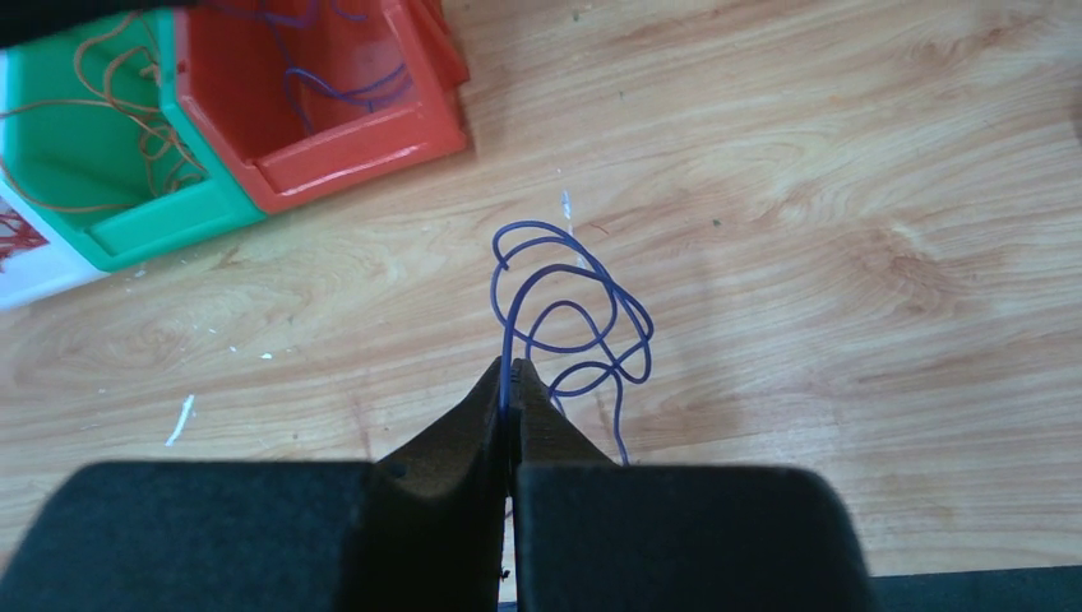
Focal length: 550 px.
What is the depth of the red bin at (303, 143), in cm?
26.3
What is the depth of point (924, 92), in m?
0.228
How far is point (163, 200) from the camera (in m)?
0.295
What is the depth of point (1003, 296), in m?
0.207
